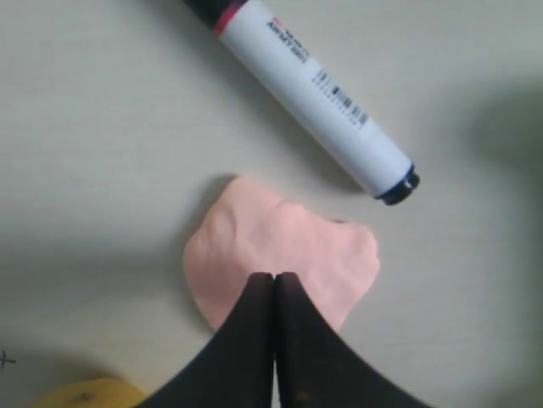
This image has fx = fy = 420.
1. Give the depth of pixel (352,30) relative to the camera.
0.127m
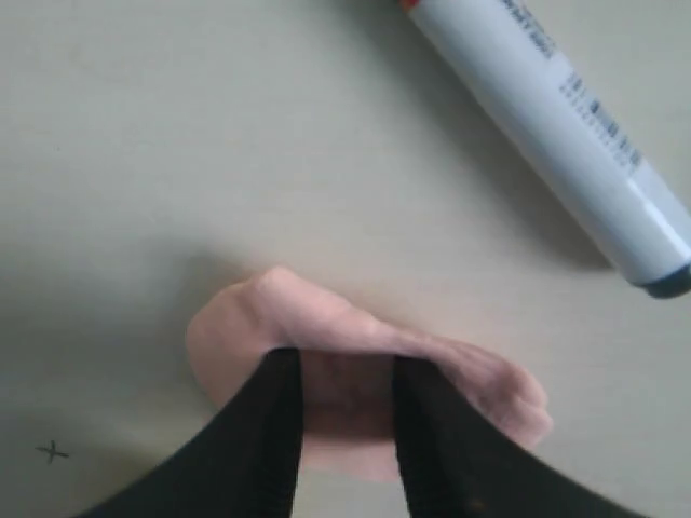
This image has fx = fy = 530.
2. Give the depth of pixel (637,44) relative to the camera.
0.100m
